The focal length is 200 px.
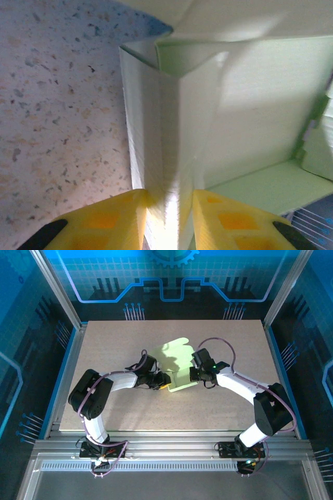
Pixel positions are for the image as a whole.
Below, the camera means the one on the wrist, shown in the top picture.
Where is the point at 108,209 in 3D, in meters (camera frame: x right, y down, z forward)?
(-0.020, 0.030, 0.071)

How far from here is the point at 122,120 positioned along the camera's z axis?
0.102 metres

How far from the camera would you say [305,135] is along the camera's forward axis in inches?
6.27

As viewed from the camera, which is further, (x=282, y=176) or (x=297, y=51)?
(x=282, y=176)

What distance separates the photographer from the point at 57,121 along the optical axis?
8.0 centimetres

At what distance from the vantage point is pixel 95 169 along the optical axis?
3.86 inches

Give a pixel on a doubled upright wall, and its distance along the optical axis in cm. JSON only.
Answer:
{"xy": [161, 145], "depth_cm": 7.0}

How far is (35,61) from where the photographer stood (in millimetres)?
70

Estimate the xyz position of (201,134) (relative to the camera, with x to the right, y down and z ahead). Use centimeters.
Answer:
(2.0, 0.6, 11.3)

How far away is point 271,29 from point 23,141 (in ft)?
0.411

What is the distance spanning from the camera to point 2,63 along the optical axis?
0.064 metres

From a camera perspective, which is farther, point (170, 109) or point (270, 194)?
point (270, 194)

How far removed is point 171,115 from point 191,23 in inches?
1.86

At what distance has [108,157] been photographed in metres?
0.102

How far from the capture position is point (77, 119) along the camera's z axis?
3.38 inches

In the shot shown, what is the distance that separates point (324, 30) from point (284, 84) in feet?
0.119

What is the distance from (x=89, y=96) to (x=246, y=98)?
87 millimetres
